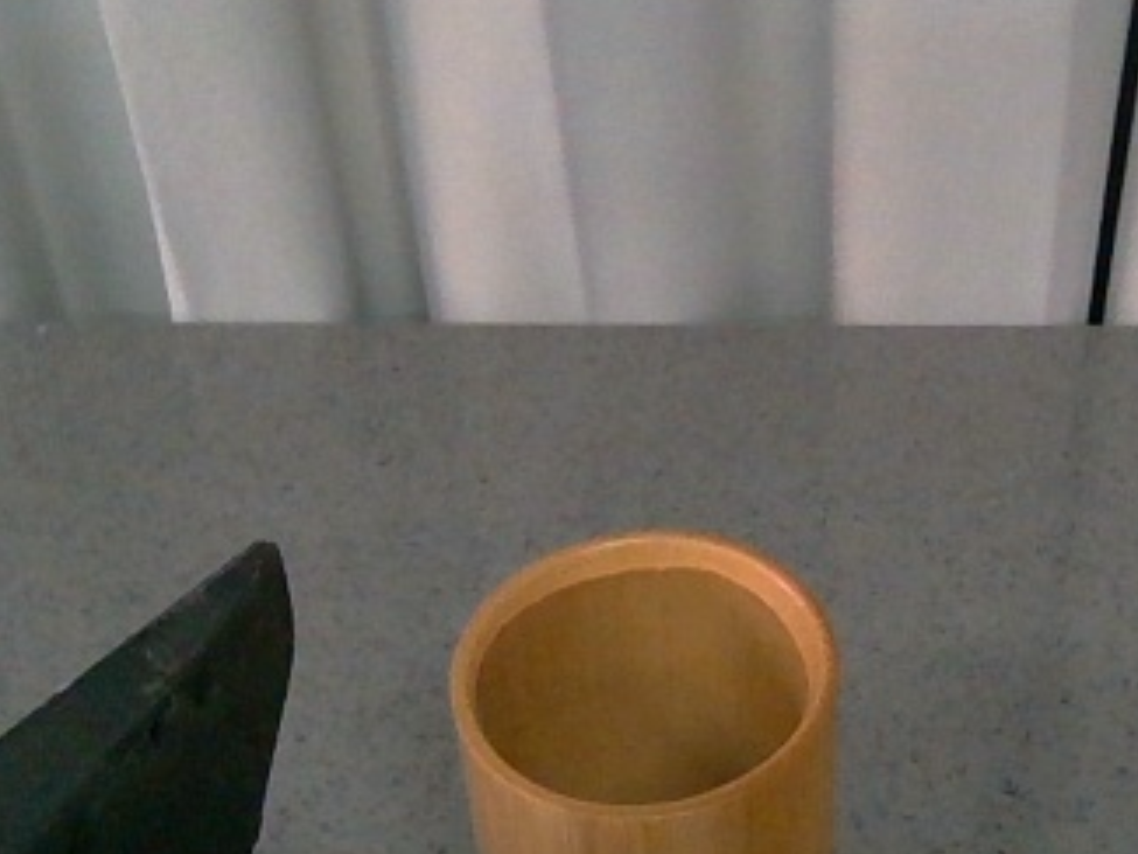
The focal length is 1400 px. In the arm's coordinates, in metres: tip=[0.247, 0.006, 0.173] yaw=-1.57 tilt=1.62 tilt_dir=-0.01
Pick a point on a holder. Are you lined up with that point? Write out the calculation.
Holder: pixel (646, 813)
Going straight down, the gripper lands: below the image
Error right in the image: about -0.027 m
Error up in the image: about 0.110 m
Image right, in the arm's axes = (cos(yaw), sin(yaw)) = (cos(-1.57), sin(-1.57)) = (0.001, -1.000)
Image up, in the arm's axes = (-sin(yaw), cos(yaw)) = (1.000, 0.001)
Move = error right * image right + error up * image up = -0.027 * (0.001, -1.000) + 0.110 * (1.000, 0.001) = (0.110, 0.027) m
Target = tip + move = (0.247, 0.006) + (0.110, 0.027) = (0.357, 0.033) m
Distance to move = sqrt(0.110^2 + 0.027^2) = 0.113 m
Lined up (within 0.02 m)? 0.113 >= 0.02, so no
